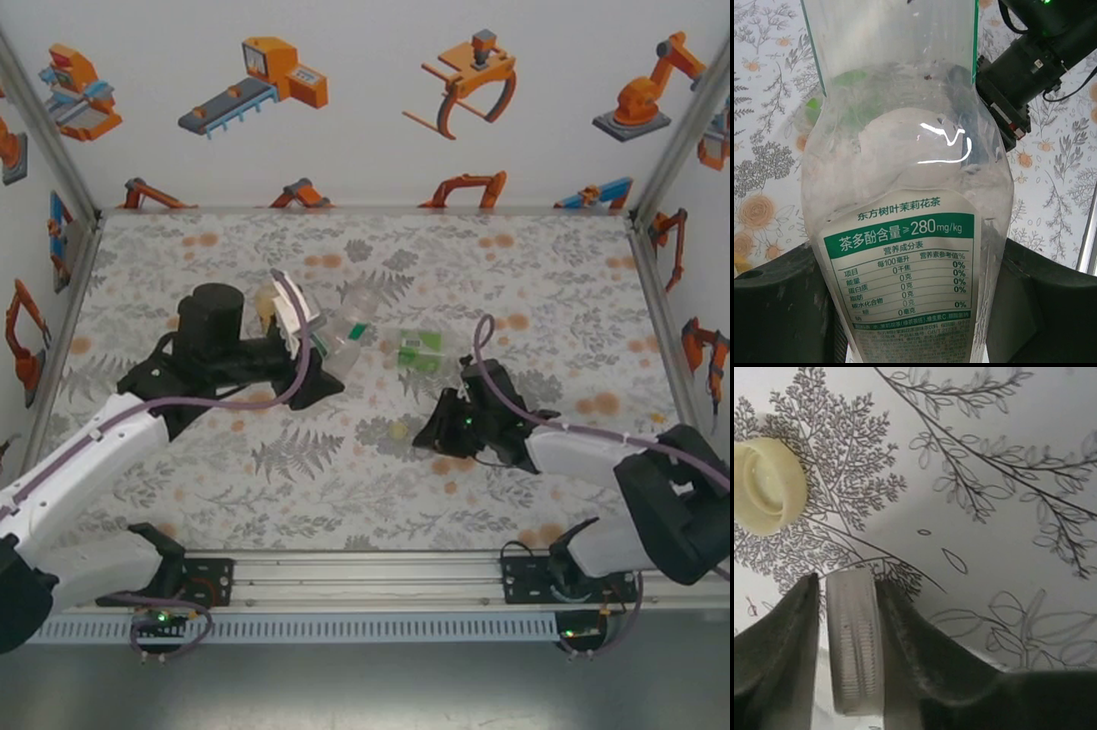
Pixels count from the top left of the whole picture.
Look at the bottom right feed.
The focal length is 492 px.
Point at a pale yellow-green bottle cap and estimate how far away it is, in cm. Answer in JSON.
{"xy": [760, 484], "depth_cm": 16.6}
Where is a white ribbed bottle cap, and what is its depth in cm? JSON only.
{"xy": [854, 652], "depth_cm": 13.2}
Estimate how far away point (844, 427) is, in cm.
13.7
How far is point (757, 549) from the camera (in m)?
0.183
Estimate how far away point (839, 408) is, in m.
0.136
